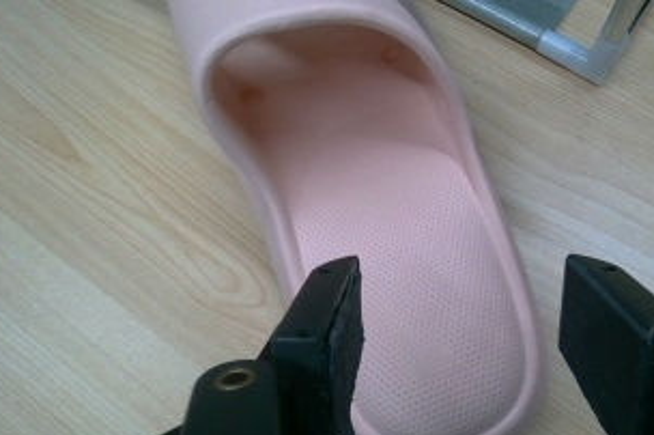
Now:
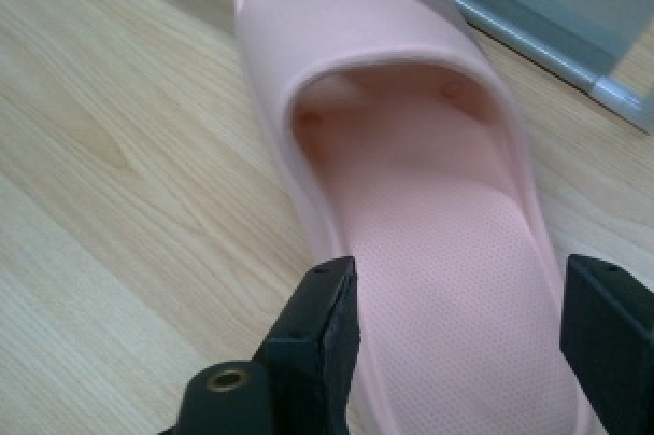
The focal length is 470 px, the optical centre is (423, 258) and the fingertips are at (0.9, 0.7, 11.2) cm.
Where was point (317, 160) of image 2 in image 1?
[255, 134]
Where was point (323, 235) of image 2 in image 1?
[263, 208]
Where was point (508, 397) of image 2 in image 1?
[458, 350]
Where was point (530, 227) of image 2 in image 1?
[472, 186]
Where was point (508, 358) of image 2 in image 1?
[456, 314]
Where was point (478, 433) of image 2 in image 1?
[430, 388]
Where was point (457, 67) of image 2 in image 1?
[374, 25]
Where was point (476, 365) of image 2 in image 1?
[424, 322]
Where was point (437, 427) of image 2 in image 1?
[389, 386]
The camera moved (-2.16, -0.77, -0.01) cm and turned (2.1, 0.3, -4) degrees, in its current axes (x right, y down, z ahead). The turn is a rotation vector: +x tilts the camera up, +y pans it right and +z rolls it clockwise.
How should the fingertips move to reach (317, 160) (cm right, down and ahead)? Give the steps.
Same point in image 1: (255, 134)
Lens distortion: small
Without the rotation = (255, 134) rotated by (-2.1, -0.3, 4) degrees = (262, 141)
Disparity in x = 262 − 317 = -55 px
Pixels from centre = 262 − 423 = -161 px
Depth = (focal length × move right − pixels from centre × move ahead) ÷ disparity = (470 × (-2.16) − (-161) × (-0.01)) ÷ (-55) = (-1015.2 − 1.61) ÷ (-55) = -1016.81 ÷ (-55) = 18.5 cm
Right of the camera = (x − centre x) × depth ÷ focal length = (317 − 423) × 18.5 ÷ 470 = -4.2 cm
Down from the camera = (y − centre y) × depth ÷ focal length = (160 − 258) × 18.5 ÷ 470 = -3.9 cm
From the fingertips = (right, down, depth) − fingertips = (-4.2, -3.9, 18.5) − (0.9, 0.7, 11.2) = (-5.1, -4.6, 7.3) cm
Between the fingers? no
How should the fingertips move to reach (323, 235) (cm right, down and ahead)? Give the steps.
Same point in image 1: (263, 208)
Lens distortion: small
Without the rotation = (263, 208) rotated by (-2.1, -0.3, 4) degrees = (264, 214)
Disparity in x = 264 − 323 = -59 px
Pixels from centre = 264 − 423 = -159 px
Depth = (focal length × move right − pixels from centre × move ahead) ÷ disparity = (470 × (-2.16) − (-159) × (-0.01)) ÷ (-59) = (-1015.2 − 1.59) ÷ (-59) = -1016.79 ÷ (-59) = 17.2 cm
Right of the camera = (x − centre x) × depth ÷ focal length = (323 − 423) × 17.2 ÷ 470 = -3.7 cm
Down from the camera = (y − centre y) × depth ÷ focal length = (235 − 258) × 17.2 ÷ 470 = -0.8 cm
From the fingertips = (right, down, depth) − fingertips = (-3.7, -0.8, 17.2) − (0.9, 0.7, 11.2) = (-4.6, -1.5, 6.0) cm
Between the fingers? no
